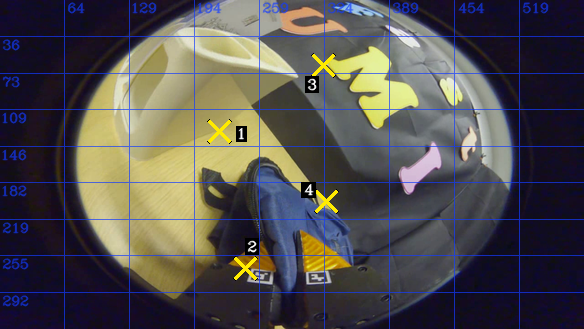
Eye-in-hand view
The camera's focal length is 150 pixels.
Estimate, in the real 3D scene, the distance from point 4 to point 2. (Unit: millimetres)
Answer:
652 mm
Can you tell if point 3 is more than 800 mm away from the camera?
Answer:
no
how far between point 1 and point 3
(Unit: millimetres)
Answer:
467 mm
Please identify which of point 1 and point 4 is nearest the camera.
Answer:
point 1
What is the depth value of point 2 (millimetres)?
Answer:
62 mm
